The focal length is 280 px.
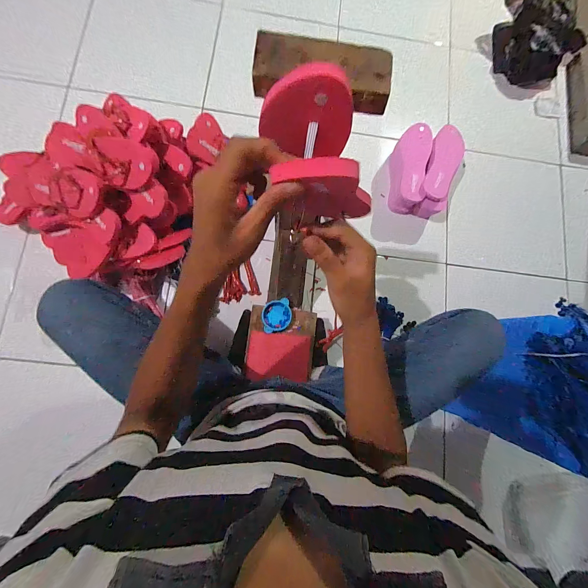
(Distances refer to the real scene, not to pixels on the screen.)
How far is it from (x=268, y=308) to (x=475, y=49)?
1.176m

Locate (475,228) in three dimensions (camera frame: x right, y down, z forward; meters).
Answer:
(0.773, -0.278, 1.181)

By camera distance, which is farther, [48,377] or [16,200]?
[16,200]

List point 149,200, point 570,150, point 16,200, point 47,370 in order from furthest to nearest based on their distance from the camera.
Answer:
1. point 570,150
2. point 16,200
3. point 149,200
4. point 47,370

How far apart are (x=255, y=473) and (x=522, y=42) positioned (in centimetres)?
140.8

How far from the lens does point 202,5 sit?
1111 millimetres

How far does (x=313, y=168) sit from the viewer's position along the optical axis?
235mm

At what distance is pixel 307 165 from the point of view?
23.3 centimetres

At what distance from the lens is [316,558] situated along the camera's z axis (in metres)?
0.173

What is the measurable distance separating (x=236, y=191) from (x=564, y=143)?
1.245 m

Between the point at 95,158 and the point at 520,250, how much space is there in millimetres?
1339

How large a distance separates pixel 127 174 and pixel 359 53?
50.1 cm

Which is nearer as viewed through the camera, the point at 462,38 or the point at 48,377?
the point at 48,377

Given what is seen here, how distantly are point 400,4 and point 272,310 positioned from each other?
4.275 feet

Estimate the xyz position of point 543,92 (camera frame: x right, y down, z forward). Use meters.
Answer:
(0.833, -0.671, 0.925)

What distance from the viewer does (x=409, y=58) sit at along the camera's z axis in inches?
42.50

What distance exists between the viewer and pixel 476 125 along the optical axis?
1078 millimetres

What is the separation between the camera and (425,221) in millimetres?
827

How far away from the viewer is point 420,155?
0.779 metres

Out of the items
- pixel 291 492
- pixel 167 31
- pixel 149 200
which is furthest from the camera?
pixel 167 31

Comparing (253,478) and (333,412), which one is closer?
(253,478)

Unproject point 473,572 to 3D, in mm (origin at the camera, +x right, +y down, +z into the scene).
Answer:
(126, 196, 195)

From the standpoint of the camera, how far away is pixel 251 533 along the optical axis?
0.590ft
